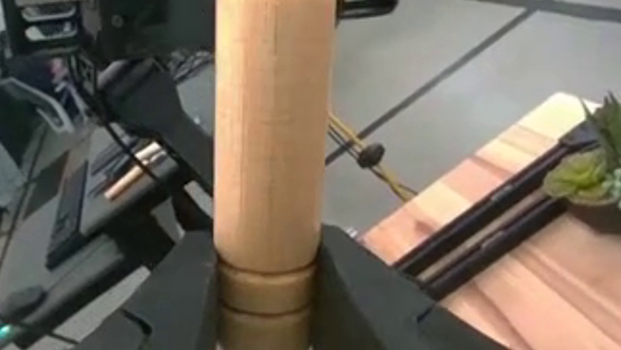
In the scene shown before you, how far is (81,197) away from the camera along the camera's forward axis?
1.288 meters

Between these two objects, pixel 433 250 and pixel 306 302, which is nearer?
pixel 306 302

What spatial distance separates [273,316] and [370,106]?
311.9cm

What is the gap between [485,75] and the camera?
2813mm

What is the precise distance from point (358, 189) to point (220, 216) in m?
2.544

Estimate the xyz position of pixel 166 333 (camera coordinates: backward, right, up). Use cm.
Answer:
(-6.6, -1.6, -1.7)

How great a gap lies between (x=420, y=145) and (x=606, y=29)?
0.811 m

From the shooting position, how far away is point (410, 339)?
0.071 metres

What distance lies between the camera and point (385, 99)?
3.162 m

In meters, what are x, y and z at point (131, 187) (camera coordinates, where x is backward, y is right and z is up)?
(-1.093, -0.324, -0.024)

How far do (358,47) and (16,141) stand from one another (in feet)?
11.240

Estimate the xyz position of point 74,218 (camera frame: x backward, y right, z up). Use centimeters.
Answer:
(-127.5, -50.7, -9.5)

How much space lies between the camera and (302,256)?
9.7cm

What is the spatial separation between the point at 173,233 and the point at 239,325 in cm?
115.5

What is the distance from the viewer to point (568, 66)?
2.546 meters

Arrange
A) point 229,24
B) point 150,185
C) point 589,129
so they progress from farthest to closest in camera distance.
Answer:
point 150,185, point 589,129, point 229,24

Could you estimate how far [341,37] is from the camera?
4172mm

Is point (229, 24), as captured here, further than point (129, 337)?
Yes

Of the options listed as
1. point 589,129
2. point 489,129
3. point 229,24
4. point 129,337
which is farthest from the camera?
point 489,129

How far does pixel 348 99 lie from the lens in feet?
11.096

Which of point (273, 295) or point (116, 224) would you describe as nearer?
point (273, 295)

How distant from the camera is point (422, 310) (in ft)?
0.258

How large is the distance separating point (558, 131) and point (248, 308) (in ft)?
2.611
